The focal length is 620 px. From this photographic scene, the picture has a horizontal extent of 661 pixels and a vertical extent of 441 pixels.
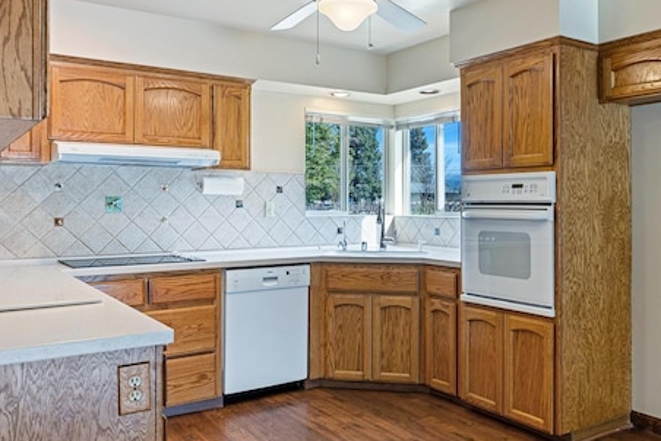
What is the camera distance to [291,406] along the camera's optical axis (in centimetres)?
372

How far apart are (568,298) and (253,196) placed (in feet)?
7.52

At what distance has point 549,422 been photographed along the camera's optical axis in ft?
10.1

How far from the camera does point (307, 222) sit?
470 cm

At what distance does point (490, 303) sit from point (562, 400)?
63 centimetres

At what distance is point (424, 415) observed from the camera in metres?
3.55

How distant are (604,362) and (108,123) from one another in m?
3.04

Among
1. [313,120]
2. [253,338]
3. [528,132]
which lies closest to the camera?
[528,132]

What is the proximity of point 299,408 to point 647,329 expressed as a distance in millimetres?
1991

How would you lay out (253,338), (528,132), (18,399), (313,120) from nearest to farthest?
(18,399) → (528,132) → (253,338) → (313,120)

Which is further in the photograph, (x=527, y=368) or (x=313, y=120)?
(x=313, y=120)

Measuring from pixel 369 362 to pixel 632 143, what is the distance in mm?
2042

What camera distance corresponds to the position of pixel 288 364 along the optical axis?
13.0 ft

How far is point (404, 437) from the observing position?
127 inches

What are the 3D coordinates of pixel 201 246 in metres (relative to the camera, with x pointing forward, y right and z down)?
(4.26, -0.87, 0.17)

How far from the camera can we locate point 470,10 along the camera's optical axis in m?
3.49

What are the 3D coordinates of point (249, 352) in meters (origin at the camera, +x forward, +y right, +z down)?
(3.83, -0.49, 0.80)

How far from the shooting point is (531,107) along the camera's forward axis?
3141 mm

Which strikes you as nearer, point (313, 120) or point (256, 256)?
point (256, 256)

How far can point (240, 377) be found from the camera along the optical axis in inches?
149

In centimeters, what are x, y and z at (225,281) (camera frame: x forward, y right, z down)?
(374, -61, 36)

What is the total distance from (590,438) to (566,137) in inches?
60.8
